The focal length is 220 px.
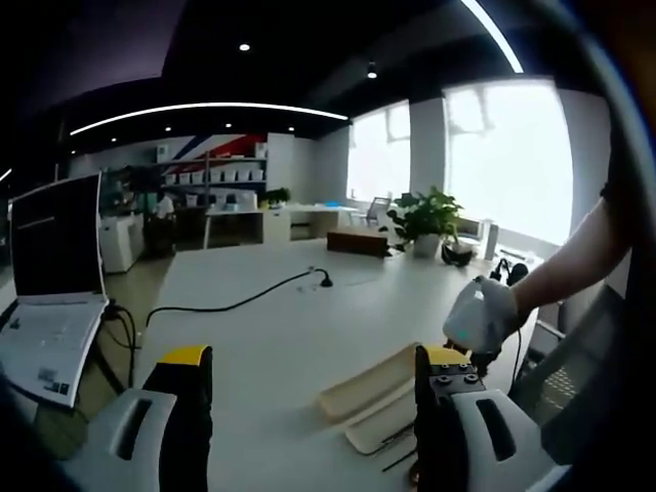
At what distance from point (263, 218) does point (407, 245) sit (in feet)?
7.400

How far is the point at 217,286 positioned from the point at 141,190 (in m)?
3.772

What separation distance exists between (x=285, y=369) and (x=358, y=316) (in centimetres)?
24.4

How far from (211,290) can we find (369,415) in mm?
560

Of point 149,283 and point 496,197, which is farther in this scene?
point 149,283

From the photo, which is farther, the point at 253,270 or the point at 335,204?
the point at 335,204

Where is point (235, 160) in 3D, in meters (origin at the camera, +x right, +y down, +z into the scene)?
(-2.181, -2.247, 4.868)

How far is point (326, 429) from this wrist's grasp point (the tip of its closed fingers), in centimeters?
22.1

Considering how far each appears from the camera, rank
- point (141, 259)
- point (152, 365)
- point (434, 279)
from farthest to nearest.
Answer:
point (141, 259)
point (434, 279)
point (152, 365)

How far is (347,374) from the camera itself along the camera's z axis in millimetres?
333

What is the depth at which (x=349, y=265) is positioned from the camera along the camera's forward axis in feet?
2.882

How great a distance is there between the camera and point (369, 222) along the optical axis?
3.120 m

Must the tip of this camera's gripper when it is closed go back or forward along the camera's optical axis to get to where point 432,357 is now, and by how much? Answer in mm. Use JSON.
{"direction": "back", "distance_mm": 36}

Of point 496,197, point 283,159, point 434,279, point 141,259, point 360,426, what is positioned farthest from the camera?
point 283,159

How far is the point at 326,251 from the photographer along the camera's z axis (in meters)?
1.073

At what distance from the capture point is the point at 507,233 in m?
1.704

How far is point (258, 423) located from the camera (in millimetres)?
222

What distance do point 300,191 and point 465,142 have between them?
14.659ft

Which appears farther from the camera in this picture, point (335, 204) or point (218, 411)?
point (335, 204)

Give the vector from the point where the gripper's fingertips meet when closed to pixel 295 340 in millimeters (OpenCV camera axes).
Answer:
(-51, 140, 298)

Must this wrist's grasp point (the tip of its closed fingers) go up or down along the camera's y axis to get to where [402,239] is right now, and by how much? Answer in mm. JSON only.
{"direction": "up", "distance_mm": 99}

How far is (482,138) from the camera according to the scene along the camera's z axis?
1.813 m

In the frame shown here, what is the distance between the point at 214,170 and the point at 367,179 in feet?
12.121

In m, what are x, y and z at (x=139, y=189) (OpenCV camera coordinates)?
(-3.246, -1.076, 2.755)

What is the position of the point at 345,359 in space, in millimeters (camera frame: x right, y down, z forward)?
(46, 207, 371)

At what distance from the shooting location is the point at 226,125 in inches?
185.58

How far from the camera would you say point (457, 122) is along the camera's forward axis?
2058mm
